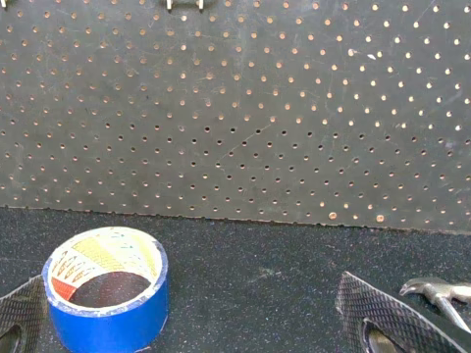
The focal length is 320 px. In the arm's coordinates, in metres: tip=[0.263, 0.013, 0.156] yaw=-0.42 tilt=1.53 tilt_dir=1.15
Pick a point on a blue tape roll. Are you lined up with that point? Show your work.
Blue tape roll: at (119, 327)
Where the gripper would land if lowered vertically: below the image
Offset right in the image ≈ -0.048 m
Offset up in the image ≈ 0.061 m
Image right, in the arm's axes = (cos(yaw), sin(yaw)) = (cos(-0.42), sin(-0.42)) = (0.913, -0.408)
Image up, in the arm's axes = (-sin(yaw), cos(yaw)) = (0.408, 0.913)
Move = offset right · image right + offset up · image up = -0.048 · (0.913, -0.408) + 0.061 · (0.408, 0.913) = (-0.019, 0.075) m
Goal = tip + move = (0.263, 0.013) + (-0.019, 0.075) = (0.244, 0.088) m
Length of the move = √((-0.019)² + 0.075²) = 0.077 m
Lined up (within 0.02 m)? 0.077 ≥ 0.02, so no
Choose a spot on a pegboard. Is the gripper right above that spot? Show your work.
Pegboard: at (304, 112)
Where the gripper would land if lowered vertically: below the image
Offset right in the image ≈ 0.104 m
Offset up in the image ≈ 0.231 m
Image right, in the arm's axes = (cos(yaw), sin(yaw)) = (cos(-0.42), sin(-0.42)) = (0.913, -0.408)
Image up, in the arm's axes = (-sin(yaw), cos(yaw)) = (0.408, 0.913)
Move = offset right · image right + offset up · image up = 0.104 · (0.913, -0.408) + 0.231 · (0.408, 0.913) = (0.189, 0.168) m
Goal = tip + move = (0.263, 0.013) + (0.189, 0.168) = (0.452, 0.181) m
Length of the move = √(0.189² + 0.168²) = 0.253 m
Lined up (within 0.02 m)? 0.253 ≥ 0.02, so no
